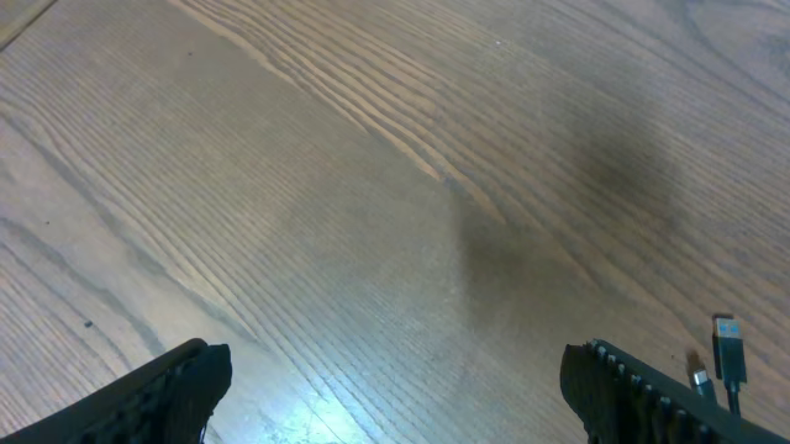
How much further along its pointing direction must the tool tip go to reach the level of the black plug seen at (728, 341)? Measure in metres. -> Approximately 0.132 meters.
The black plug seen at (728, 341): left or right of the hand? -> Right.
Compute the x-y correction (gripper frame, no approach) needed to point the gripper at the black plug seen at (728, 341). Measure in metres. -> 0.221 meters right, then 0.115 meters down.
